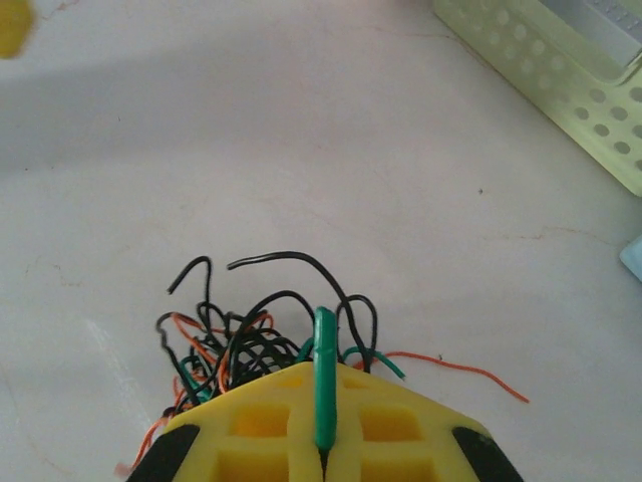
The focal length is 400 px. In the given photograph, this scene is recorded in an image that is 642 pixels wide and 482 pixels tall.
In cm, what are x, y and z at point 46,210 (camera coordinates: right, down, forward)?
(-17.3, -1.9, 24.8)

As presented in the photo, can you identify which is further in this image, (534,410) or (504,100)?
(504,100)

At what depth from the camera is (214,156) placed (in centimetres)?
25.6

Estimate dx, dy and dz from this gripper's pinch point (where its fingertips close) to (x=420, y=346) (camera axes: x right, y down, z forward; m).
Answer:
(0.054, 0.024, 0.120)

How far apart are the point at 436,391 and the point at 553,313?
0.259 ft

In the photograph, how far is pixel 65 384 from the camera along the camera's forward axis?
0.703ft

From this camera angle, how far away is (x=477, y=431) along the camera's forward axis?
0.207 feet

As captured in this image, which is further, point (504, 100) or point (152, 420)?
point (504, 100)

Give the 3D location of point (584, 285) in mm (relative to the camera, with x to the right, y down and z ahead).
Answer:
(150, 25, 221)

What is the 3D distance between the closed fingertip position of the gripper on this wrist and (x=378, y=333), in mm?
128

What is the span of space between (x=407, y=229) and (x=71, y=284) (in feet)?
0.665

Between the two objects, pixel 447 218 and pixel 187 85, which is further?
pixel 187 85

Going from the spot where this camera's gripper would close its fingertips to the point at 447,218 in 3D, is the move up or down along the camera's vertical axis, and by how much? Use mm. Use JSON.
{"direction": "up", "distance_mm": 47}

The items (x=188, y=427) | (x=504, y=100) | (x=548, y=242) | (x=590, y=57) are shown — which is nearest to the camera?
(x=188, y=427)

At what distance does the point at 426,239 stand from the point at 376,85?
114 mm

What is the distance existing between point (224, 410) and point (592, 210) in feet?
0.822

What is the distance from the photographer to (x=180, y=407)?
19.9cm

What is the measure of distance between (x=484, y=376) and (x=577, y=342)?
5.5 cm

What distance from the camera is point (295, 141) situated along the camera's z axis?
0.258 metres

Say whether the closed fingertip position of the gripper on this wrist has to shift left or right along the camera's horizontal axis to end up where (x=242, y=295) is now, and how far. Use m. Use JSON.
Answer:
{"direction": "left", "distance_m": 0.045}

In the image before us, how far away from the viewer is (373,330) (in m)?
0.217

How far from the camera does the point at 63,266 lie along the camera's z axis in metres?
0.236

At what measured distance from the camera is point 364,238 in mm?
235

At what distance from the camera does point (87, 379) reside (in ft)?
0.705

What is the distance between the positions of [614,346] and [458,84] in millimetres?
185

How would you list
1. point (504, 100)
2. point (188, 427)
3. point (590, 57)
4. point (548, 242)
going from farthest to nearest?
point (504, 100) → point (548, 242) → point (590, 57) → point (188, 427)

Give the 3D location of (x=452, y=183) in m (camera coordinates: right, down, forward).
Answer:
(0.083, -0.036, 0.244)
